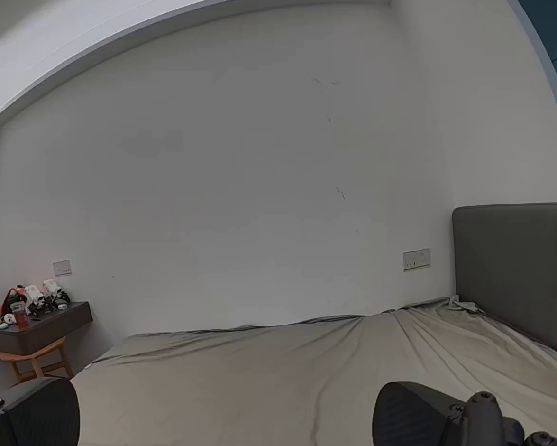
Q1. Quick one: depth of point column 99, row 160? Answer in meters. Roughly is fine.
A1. About 1.39 m

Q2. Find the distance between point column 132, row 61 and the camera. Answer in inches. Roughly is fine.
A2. About 55 in

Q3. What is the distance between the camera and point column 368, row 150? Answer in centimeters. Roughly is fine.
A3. About 138 cm

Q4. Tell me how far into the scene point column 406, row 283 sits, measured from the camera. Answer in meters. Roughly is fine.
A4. About 1.38 m

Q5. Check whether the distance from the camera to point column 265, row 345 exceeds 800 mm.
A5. Yes

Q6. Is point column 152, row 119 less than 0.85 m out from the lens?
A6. No

